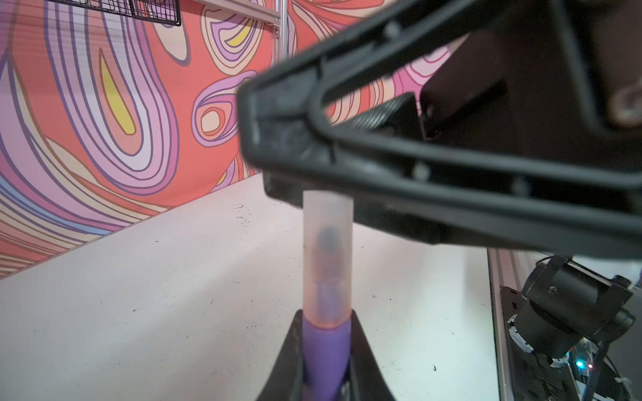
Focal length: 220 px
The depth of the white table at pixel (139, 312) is 13.3 inches.
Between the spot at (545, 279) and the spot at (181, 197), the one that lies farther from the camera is the spot at (181, 197).
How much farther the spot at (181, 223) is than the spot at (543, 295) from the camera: 9.6 inches.
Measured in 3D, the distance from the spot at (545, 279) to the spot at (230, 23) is 32.8 inches.
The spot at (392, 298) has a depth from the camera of 15.3 inches.
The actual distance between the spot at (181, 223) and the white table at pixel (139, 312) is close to 8.9 inches.
